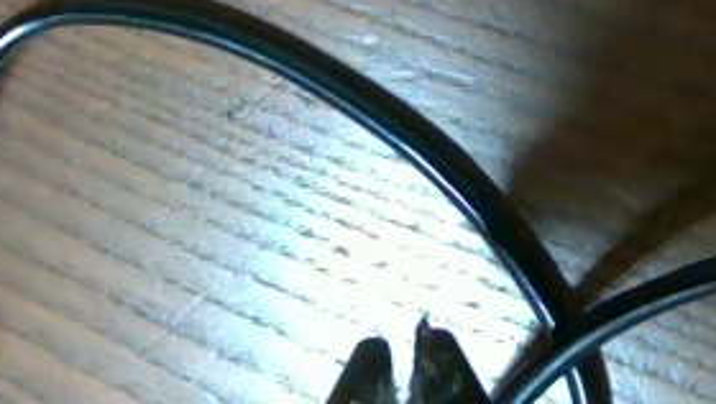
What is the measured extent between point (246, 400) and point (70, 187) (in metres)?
0.047

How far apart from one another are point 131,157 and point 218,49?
27mm

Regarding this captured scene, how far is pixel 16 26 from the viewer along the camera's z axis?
0.133 meters

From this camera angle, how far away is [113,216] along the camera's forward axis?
0.141 m

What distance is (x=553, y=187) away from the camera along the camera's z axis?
11.6 cm

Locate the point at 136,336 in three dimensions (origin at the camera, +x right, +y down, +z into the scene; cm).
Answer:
(-3.8, 2.3, 14.7)

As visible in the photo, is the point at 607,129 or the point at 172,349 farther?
the point at 172,349

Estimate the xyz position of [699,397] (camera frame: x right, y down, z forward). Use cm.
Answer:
(4.8, 2.7, 11.9)

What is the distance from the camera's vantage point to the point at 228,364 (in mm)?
143

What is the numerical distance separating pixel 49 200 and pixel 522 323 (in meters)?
0.082

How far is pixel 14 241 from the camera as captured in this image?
5.89 inches

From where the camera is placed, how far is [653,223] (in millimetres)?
113

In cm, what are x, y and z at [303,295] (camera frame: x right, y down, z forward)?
(-0.9, 1.4, 13.4)

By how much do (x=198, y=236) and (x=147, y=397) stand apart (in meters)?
0.034

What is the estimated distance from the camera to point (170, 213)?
137mm

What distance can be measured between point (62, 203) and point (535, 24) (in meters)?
0.085

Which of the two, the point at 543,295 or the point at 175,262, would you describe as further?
the point at 175,262

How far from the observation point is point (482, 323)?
12.6cm

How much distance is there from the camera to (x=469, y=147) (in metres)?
0.118

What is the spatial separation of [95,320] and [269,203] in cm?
4.2

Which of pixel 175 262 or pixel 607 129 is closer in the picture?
pixel 607 129
